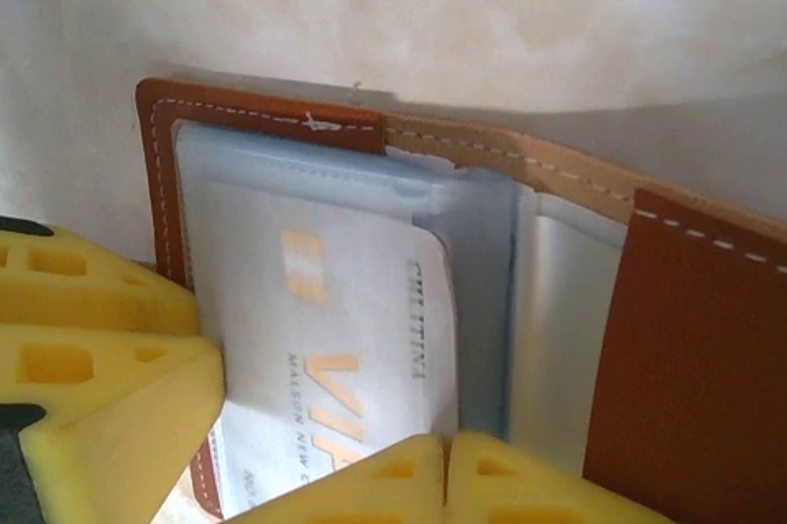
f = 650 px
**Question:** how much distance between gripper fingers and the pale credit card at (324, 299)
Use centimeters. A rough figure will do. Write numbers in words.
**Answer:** Three centimetres.

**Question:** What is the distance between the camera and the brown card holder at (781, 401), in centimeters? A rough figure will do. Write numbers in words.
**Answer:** Seven centimetres.

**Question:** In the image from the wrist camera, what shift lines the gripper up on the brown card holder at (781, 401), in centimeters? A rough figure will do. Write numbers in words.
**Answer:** Right three centimetres, up three centimetres.

